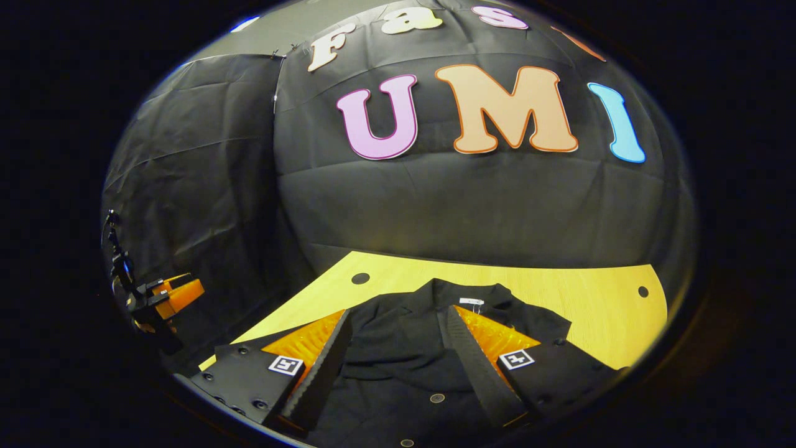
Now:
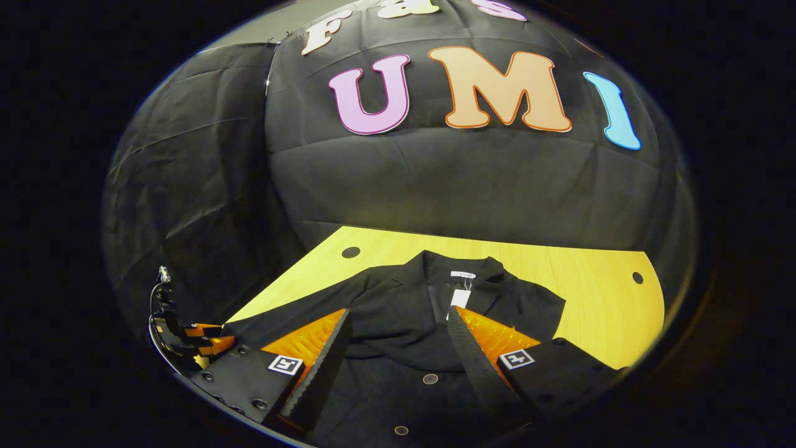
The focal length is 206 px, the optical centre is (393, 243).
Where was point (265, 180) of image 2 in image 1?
[275, 201]
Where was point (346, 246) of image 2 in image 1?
[355, 271]
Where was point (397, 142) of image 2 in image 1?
[406, 168]
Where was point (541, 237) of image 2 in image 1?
[549, 259]
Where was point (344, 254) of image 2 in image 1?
[354, 280]
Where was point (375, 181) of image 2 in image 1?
[385, 206]
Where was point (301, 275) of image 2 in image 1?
[312, 300]
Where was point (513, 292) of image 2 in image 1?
[520, 317]
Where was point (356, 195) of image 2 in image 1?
[366, 220]
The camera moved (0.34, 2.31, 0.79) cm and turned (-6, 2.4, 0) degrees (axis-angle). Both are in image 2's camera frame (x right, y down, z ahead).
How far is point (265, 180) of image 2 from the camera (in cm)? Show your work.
In image 1: (275, 201)
Lens distortion: too large to triangulate
Estimated depth ≈ 80.5 cm
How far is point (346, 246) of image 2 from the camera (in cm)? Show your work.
In image 1: (355, 271)
Lens distortion: small
With the camera's turn undone = (355, 271) rotated by (6, -2.4, 0) degrees = (346, 249)
Shift in y = 249 − 246 = 3 px, too small to triangulate
Estimated depth ≈ 62.0 cm
